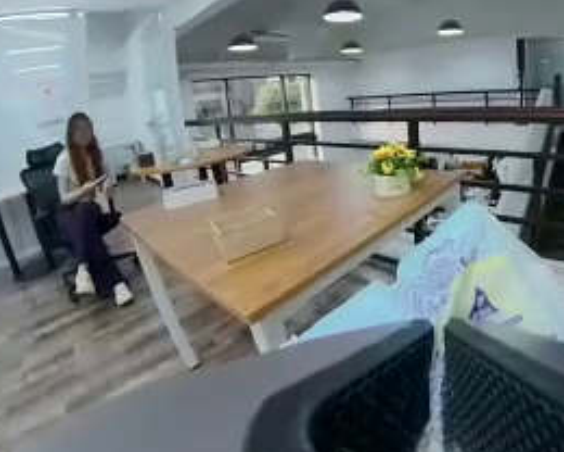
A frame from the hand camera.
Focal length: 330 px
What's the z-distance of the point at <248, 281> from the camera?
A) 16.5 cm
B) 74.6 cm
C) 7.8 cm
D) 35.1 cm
B) 74.6 cm
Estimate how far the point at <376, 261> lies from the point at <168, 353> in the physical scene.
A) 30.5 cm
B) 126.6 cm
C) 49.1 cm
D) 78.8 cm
B) 126.6 cm
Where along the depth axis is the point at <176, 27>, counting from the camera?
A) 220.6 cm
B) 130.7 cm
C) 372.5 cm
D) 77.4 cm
C) 372.5 cm
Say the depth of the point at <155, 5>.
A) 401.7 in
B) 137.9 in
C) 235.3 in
B) 137.9 in
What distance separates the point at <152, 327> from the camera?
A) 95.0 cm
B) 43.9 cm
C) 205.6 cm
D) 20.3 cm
C) 205.6 cm
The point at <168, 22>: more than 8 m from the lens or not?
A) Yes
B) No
B) No
